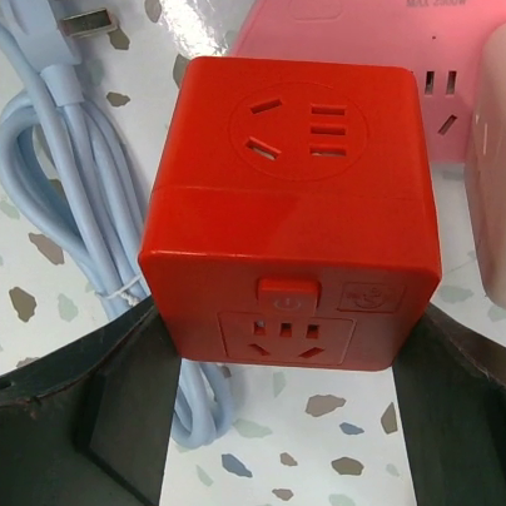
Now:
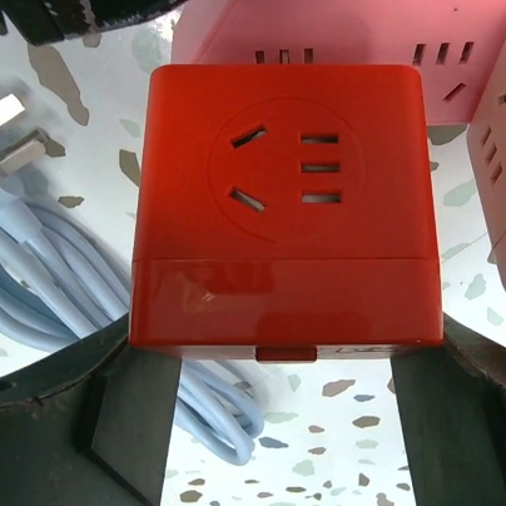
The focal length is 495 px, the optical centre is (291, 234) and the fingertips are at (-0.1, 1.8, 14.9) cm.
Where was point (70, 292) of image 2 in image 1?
[84, 173]
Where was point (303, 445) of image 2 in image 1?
[269, 480]
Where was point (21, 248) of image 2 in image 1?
[57, 113]
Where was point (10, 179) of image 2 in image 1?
[72, 42]
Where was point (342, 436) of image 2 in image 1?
[316, 479]
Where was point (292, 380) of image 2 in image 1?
[277, 379]
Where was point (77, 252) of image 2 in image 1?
[105, 144]
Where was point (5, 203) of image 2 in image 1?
[60, 60]
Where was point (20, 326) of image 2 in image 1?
[27, 195]
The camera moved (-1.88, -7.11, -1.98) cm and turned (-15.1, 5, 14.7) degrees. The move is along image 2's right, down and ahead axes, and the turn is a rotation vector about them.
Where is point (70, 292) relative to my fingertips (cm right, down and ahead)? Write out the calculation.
Same point in image 1: (84, 173)
Lens distortion: small
With the camera's turn undone = (84, 173) rotated by (15.1, -5, -14.7) degrees = (-10, 97)
Parallax in y = 97 − 292 = -195 px
Pixels from centre = 97 − 234 = -137 px
Depth = (focal length × move down − pixels from centre × move ahead) / parallax = (495 × (-7.11) − (-137) × (-1.98)) / (-195) = (-3519.45 − 271.26) / (-195) = -3790.71 / (-195) = 19.4 cm
Right of the camera = (x − centre x) × depth / focal length = (70 − 291) × 19.4 / 495 = -8.7 cm
Down from the camera = (y − centre y) × depth / focal length = (292 − 234) × 19.4 / 495 = 2.3 cm
From the fingertips = (right, down, depth) − fingertips = (-8.7, 2.3, 19.4) − (-0.1, 1.8, 14.9) = (-8.6, 0.5, 4.5) cm
Would the fingertips close on that exact spot? no
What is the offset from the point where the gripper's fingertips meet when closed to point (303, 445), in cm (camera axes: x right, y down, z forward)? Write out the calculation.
Same point in image 1: (269, 480)
Lens distortion: small
With the camera's turn undone = (269, 480) rotated by (15.1, -5, -14.7) degrees = (272, 338)
Parallax in y = 338 − 445 = -107 px
Pixels from centre = 338 − 234 = 104 px
Depth = (focal length × move down − pixels from centre × move ahead) / parallax = (495 × (-7.11) − 104 × (-1.98)) / (-107) = (-3519.45 − (-205.92)) / (-107) = -3313.53 / (-107) = 31.0 cm
Right of the camera = (x − centre x) × depth / focal length = (303 − 291) × 31.0 / 495 = 0.8 cm
Down from the camera = (y − centre y) × depth / focal length = (445 − 234) × 31.0 / 495 = 13.2 cm
From the fingertips = (right, down, depth) − fingertips = (0.8, 13.2, 31.0) − (-0.1, 1.8, 14.9) = (0.9, 11.4, 16.1) cm
Would the fingertips close on that exact spot? no
